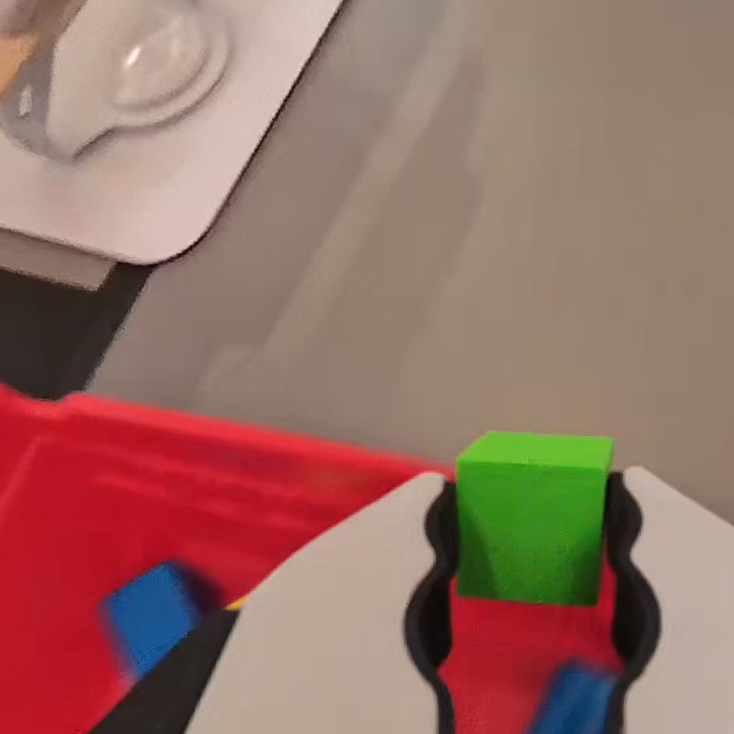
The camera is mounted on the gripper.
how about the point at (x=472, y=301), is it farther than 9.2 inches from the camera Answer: yes
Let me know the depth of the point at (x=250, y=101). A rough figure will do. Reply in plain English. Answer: From where the picture was taken, the point at (x=250, y=101) is about 46 centimetres away.
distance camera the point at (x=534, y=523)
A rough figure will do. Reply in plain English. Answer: The estimated depth of the point at (x=534, y=523) from the camera is 12 centimetres.
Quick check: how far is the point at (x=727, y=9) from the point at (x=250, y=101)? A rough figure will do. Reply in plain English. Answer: As the crow flies, the point at (x=727, y=9) to the point at (x=250, y=101) is 24 centimetres.
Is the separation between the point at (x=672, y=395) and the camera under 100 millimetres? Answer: no
